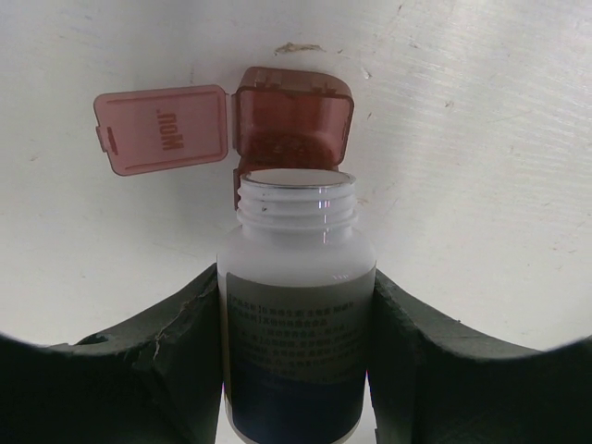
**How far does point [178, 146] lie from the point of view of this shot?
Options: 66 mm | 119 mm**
119 mm

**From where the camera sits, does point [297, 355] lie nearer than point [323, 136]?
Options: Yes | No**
Yes

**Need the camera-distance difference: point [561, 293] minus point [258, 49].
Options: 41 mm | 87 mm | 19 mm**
87 mm

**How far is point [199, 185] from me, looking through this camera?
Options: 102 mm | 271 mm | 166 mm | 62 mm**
166 mm

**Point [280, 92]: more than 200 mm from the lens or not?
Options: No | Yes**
No

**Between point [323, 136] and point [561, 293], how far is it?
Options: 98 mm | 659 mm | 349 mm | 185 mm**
185 mm

